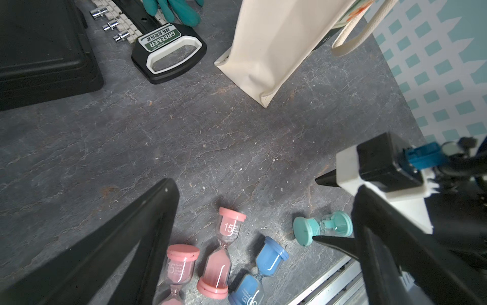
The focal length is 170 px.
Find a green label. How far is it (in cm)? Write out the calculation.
Pixel: (166, 34)
Edge pixels: (142, 46), (177, 29)
Size in pixels = √((177 − 142)² + (46 − 29)²) = 39 px
True size ≈ 6.7 cm
Depth = focal length × true size ÷ size in pixels = 170 × 6.7 ÷ 39 = 29.2 cm
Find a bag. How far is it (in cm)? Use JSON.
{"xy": [281, 29], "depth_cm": 22.9}
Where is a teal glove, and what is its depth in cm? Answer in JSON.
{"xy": [188, 16], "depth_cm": 31.7}
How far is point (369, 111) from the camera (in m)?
0.472
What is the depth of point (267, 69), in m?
0.287
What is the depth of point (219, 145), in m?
0.326
